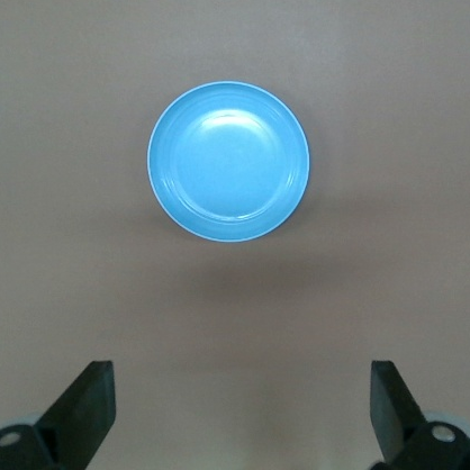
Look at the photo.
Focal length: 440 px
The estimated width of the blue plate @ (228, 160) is 7.8 in.
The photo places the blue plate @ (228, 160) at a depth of 21.7 in.
